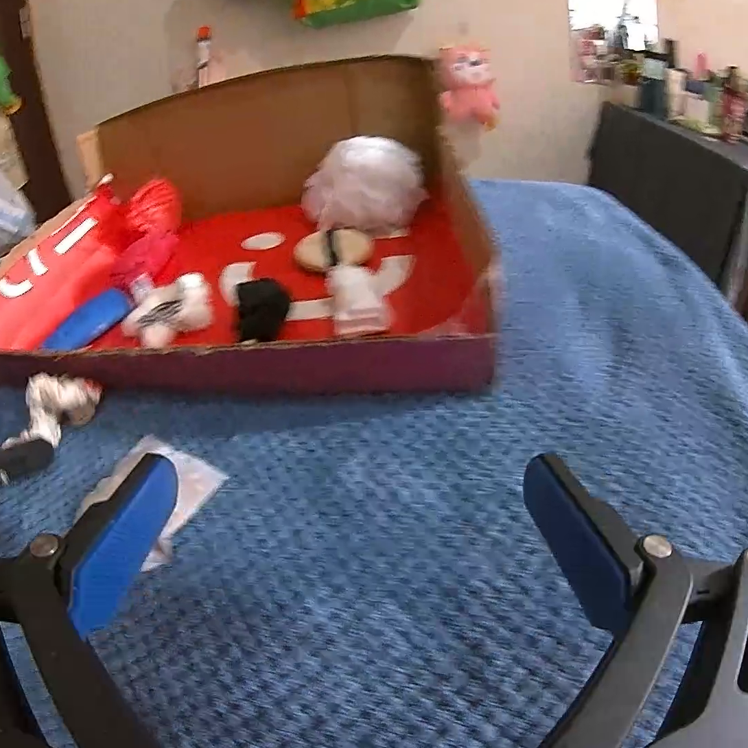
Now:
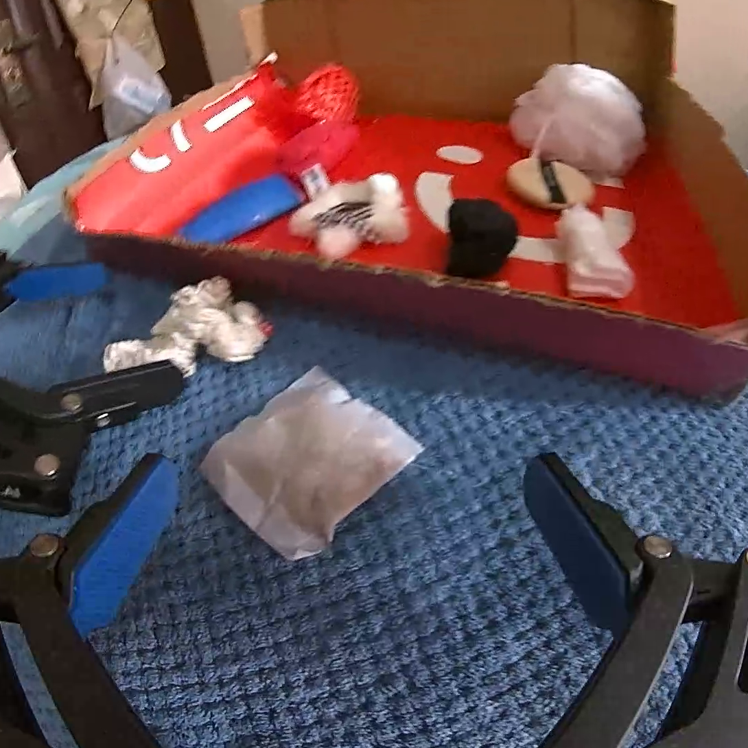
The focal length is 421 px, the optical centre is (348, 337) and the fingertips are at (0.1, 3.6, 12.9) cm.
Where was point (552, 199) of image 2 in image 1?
[331, 263]
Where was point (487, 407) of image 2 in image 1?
[274, 438]
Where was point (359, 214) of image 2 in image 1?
[171, 310]
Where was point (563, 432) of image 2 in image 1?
[334, 444]
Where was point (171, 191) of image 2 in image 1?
[33, 311]
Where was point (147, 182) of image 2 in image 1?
[13, 306]
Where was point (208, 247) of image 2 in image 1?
[60, 353]
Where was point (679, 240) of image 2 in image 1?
[445, 267]
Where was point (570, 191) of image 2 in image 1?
[347, 252]
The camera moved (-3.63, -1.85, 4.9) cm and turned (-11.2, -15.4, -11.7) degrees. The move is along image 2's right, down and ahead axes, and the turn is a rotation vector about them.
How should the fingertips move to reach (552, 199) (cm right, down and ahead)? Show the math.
Match in image 1: (331, 263)
Lens distortion: too large to triangulate
Estimated depth ≈ 20.0 cm
Right of the camera ≈ 11.1 cm
Down from the camera ≈ -7.5 cm
Offset = (right, down, depth) - fingertips = (11.1, -7.5, 20.0) - (0.1, 3.6, 12.9) = (11.0, -11.1, 7.1) cm
Between the fingers? no
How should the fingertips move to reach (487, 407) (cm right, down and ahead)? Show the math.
Match in image 1: (274, 438)
Lens distortion: too large to triangulate
Estimated depth ≈ 13.9 cm
Right of the camera ≈ 4.8 cm
Down from the camera ≈ 2.4 cm
Offset = (right, down, depth) - fingertips = (4.8, 2.4, 13.9) - (0.1, 3.6, 12.9) = (4.7, -1.2, 1.0) cm
Between the fingers? maybe
